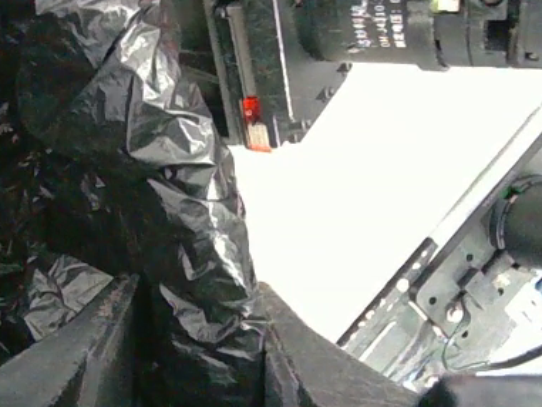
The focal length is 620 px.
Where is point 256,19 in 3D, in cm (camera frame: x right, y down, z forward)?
(-0.4, -5.0, 16.7)

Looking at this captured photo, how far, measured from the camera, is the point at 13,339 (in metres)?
0.228

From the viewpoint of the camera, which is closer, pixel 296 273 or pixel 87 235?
pixel 87 235

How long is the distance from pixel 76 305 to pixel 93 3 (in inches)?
3.90

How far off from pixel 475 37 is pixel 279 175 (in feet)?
0.800

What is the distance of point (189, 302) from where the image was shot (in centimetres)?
12.1

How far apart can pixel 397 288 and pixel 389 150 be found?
0.098 meters

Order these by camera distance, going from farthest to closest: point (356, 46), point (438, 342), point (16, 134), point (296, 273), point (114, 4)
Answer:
point (438, 342)
point (296, 273)
point (16, 134)
point (356, 46)
point (114, 4)

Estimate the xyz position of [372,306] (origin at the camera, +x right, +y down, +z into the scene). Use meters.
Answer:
(0.069, 0.072, 0.439)

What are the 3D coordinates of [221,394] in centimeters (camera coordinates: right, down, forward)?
(-1.0, 3.8, 12.0)

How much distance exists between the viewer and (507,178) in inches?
17.91

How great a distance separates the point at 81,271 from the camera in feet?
0.585

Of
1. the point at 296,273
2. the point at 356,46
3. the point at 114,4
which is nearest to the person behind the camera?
the point at 114,4

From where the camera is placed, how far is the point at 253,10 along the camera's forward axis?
166 mm

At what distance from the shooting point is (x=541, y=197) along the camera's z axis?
43.6 cm

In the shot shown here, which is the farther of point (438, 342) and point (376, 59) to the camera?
point (438, 342)

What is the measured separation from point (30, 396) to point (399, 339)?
0.403 meters

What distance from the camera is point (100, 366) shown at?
0.087 meters

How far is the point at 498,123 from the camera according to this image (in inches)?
17.83

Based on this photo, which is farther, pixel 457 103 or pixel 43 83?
pixel 457 103

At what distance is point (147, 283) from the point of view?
0.435 ft

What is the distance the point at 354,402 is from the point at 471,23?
111 mm

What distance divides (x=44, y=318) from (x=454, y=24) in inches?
5.57
